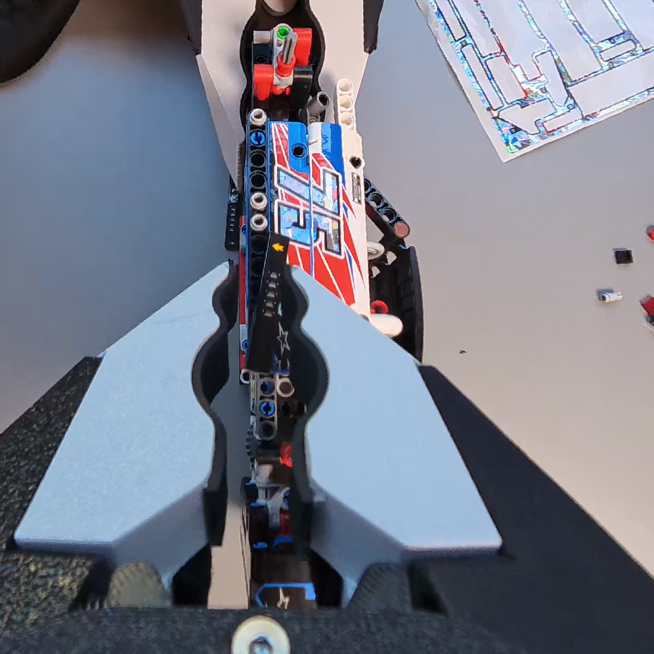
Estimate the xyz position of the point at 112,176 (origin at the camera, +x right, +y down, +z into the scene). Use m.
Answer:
(-0.142, -0.097, 0.290)

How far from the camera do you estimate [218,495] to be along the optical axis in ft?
0.23

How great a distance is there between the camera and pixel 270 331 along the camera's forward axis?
0.502 ft

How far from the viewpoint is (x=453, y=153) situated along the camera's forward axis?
1.035 ft

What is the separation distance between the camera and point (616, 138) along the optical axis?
1.073ft

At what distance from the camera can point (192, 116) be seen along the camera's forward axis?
0.30 m

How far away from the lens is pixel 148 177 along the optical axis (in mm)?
293

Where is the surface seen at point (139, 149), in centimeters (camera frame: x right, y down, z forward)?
(-12.6, -11.6, 29.5)

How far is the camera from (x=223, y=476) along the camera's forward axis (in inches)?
2.99

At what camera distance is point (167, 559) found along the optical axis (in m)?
0.07

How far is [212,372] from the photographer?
3.91 inches
